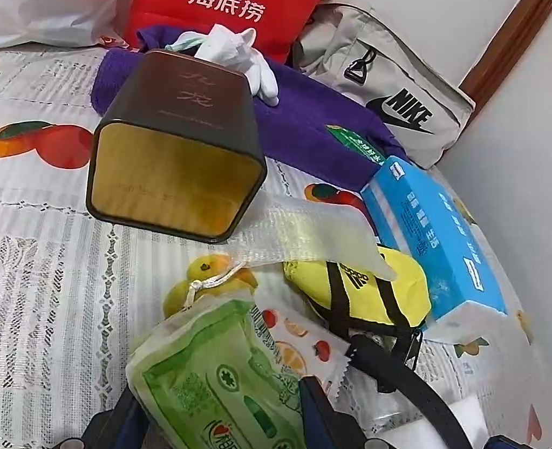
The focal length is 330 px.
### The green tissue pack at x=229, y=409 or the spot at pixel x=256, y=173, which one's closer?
green tissue pack at x=229, y=409

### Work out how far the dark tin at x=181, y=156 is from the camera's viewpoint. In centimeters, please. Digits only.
14.3

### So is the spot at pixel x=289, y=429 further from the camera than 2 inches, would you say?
Yes.

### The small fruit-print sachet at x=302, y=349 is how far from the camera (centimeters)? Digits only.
15.6

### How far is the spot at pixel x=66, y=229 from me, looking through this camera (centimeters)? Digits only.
14.4

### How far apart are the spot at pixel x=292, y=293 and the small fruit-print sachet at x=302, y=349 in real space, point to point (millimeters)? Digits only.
40

